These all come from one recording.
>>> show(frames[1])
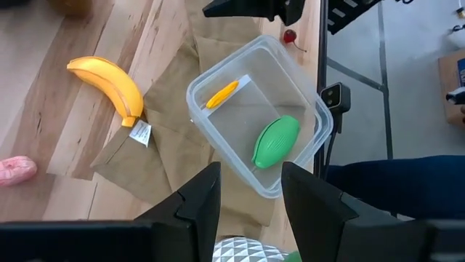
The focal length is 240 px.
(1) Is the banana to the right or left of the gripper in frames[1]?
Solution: left
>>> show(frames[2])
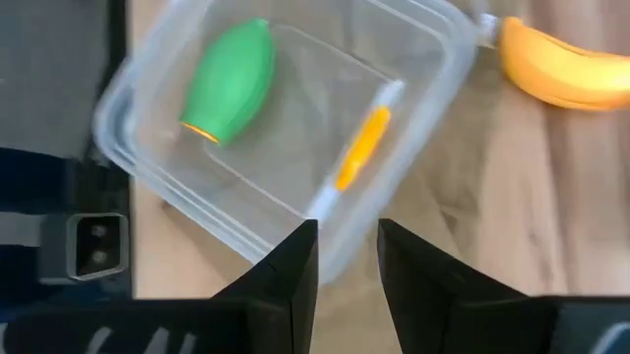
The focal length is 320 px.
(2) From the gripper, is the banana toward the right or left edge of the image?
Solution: right
